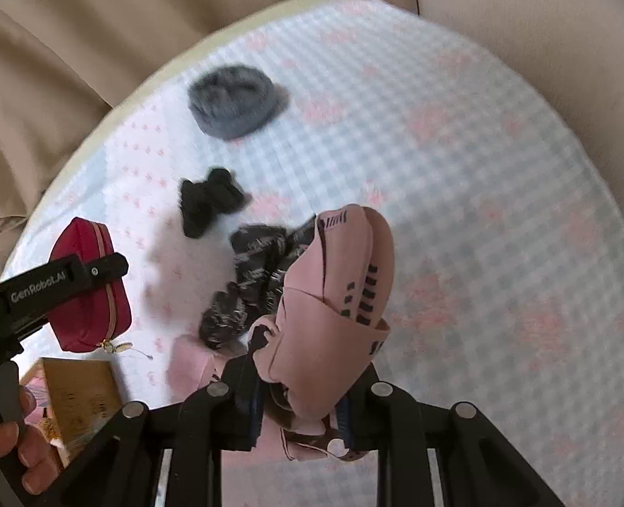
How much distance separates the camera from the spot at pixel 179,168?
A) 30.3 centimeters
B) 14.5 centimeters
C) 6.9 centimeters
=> A)
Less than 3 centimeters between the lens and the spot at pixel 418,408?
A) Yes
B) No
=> B)
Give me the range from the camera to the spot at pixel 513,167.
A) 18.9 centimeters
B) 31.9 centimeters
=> A)
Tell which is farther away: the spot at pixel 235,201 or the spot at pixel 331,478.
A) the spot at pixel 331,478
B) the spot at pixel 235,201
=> B)
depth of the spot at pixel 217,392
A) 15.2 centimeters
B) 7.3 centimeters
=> B)
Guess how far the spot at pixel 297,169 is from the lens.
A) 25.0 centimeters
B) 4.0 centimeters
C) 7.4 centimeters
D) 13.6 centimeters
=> A)
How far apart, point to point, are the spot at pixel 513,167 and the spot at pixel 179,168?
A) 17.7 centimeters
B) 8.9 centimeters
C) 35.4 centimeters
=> C)
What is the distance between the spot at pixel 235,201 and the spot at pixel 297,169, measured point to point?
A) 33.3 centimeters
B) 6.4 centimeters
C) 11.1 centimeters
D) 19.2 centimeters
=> B)
